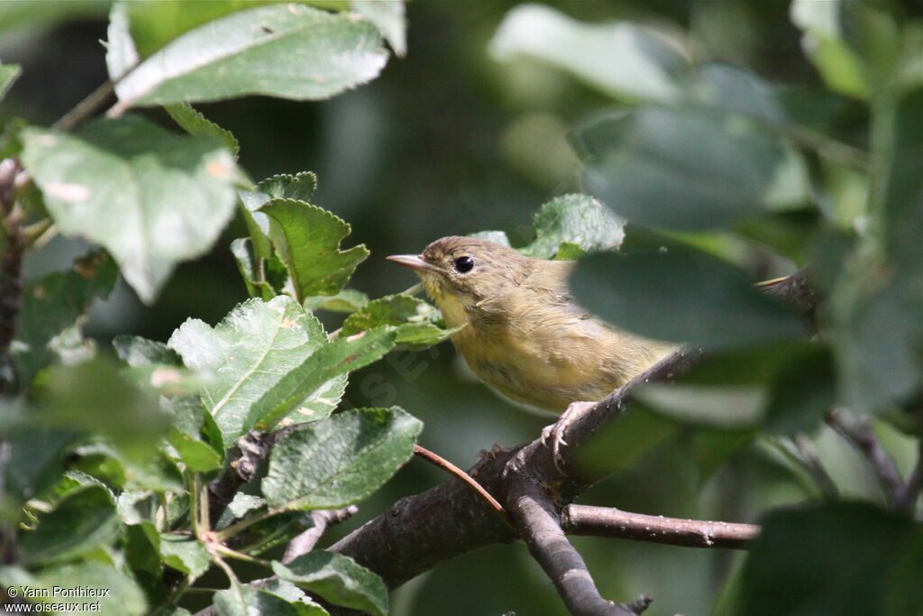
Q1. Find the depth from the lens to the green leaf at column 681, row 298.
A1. I'd say 32.0 cm.

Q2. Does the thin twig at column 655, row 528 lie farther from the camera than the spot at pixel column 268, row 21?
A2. Yes

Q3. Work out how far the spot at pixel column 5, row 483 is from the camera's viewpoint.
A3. That's 35.9 cm.

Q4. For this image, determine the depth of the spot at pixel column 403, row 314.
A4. I'd say 50.6 cm.

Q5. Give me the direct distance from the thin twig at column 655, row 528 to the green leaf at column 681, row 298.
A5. approx 18.8 cm

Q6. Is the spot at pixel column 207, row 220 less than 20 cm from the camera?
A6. No

